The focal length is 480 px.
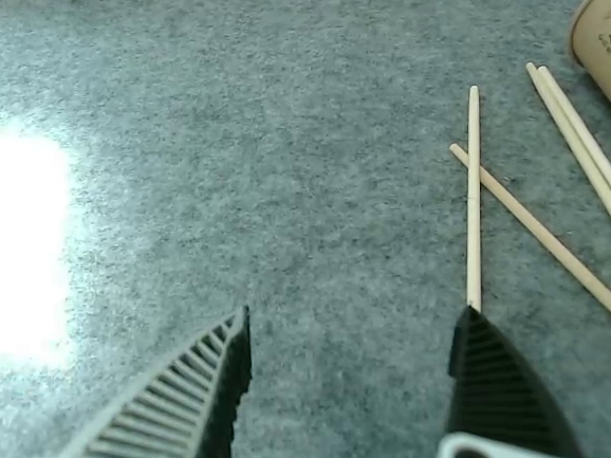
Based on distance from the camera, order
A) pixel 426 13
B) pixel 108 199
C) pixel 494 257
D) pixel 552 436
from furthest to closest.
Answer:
pixel 426 13 > pixel 108 199 > pixel 494 257 > pixel 552 436

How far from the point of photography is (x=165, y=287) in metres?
0.207

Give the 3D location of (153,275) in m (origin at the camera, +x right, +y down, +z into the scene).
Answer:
(-0.067, 0.021, 0.211)

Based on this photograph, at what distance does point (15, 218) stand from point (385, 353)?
189 mm

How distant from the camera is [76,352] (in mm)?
192

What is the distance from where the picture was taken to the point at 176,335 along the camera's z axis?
194 mm

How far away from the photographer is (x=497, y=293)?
0.650 ft

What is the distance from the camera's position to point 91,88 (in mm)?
291

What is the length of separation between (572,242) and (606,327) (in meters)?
0.040

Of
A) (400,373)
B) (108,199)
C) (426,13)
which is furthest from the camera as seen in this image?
(426,13)

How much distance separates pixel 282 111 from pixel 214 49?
7.8 centimetres

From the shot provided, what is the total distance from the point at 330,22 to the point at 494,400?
288 millimetres

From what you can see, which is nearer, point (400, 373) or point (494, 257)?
point (400, 373)

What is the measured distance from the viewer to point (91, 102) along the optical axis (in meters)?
0.284

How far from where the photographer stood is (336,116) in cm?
26.5

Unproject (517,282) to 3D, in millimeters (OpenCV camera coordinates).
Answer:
(88, 23, 200)

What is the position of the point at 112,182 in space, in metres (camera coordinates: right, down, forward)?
(-0.099, -0.024, 0.245)

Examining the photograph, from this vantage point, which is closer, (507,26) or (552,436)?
(552,436)

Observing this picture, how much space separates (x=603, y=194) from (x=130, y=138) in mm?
240

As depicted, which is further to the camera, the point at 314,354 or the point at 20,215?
the point at 20,215

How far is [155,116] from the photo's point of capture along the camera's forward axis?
0.897 ft

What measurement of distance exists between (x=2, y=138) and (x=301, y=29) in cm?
19.3

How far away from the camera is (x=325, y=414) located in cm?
17.3
